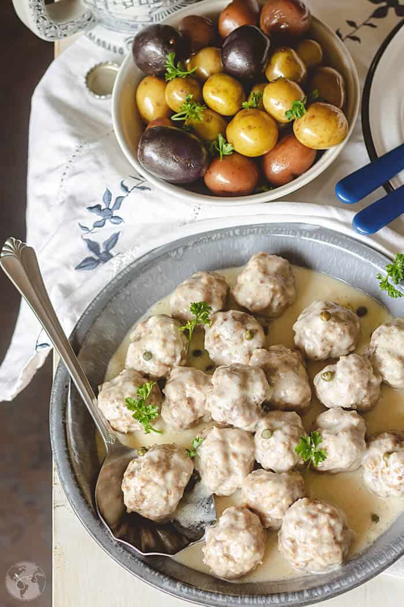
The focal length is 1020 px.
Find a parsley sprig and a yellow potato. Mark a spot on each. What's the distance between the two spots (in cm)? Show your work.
Parsley sprig: pixel (143, 407), depth ~ 64.6 cm
Yellow potato: pixel (321, 126), depth ~ 67.1 cm
Gap in the image plane ~ 21.6 cm
Depth gap = 67.1 - 64.6 = 2.5 cm
Total distance = sqrt(gap in the image plane**2 + depth gap**2) = sqrt(21.6**2 + 2.5**2) = 21.7 cm
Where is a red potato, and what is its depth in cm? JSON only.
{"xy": [232, 176], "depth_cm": 69.0}
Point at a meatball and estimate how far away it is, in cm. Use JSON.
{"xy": [157, 481], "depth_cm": 62.5}
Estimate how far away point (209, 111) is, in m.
0.70
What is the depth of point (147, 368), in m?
0.67
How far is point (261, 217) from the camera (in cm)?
70.3
